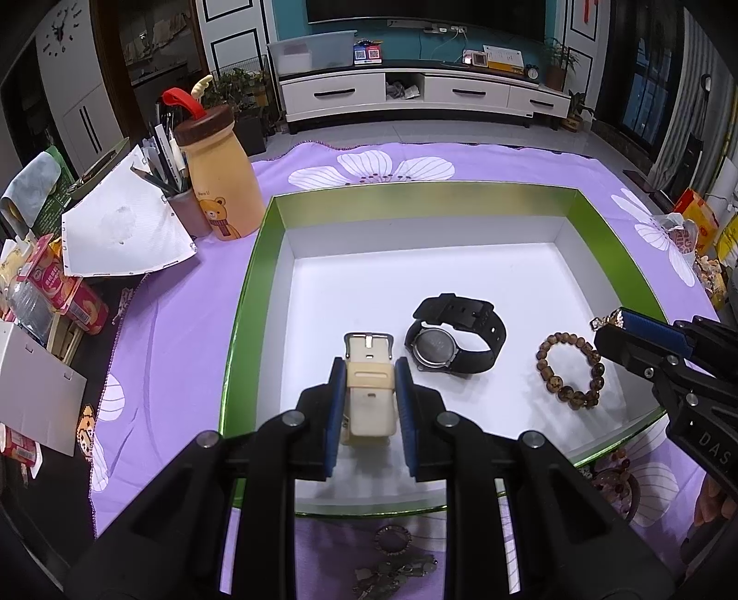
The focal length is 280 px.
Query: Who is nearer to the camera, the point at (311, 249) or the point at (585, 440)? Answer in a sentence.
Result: Of the point at (585, 440) and the point at (311, 249), the one nearer the lens is the point at (585, 440).
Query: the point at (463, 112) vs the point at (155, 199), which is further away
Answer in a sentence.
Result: Comparing the point at (463, 112) with the point at (155, 199), the object at greater depth is the point at (463, 112).
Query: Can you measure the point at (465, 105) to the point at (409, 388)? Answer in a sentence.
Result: The distance separating the point at (465, 105) and the point at (409, 388) is roughly 193.8 cm.
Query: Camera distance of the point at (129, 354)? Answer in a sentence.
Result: From the look of it, the point at (129, 354) is 20.1 cm from the camera.
